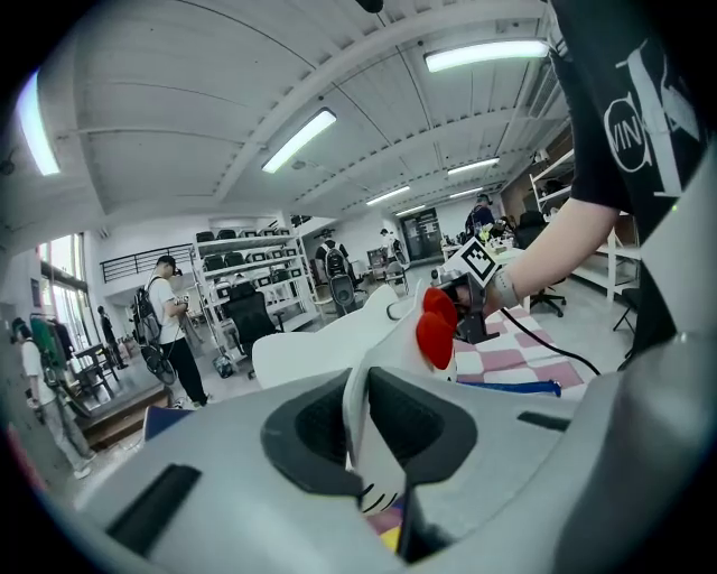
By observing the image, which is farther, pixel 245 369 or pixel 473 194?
pixel 473 194

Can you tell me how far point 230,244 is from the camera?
7.494 ft

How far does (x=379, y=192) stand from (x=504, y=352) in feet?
17.263

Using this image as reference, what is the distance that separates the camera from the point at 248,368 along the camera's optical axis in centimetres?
200.5

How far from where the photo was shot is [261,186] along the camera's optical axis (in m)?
2.741

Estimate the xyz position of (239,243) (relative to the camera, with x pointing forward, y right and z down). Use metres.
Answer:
(2.407, -1.994, -0.678)

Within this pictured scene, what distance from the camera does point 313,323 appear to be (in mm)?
3527

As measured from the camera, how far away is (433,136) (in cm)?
221.7

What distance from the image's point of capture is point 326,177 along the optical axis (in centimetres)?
321.3

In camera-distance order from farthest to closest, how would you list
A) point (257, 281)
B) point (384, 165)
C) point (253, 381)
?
point (384, 165)
point (257, 281)
point (253, 381)

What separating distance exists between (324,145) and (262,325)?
9.074 feet

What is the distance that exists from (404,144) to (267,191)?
2823 mm

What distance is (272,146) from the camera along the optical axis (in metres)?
1.800

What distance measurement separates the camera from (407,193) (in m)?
4.919

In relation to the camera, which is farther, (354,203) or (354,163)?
(354,203)

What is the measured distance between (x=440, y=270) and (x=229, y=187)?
10.517ft

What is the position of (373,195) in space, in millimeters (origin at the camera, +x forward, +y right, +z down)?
(4843, 415, -2750)
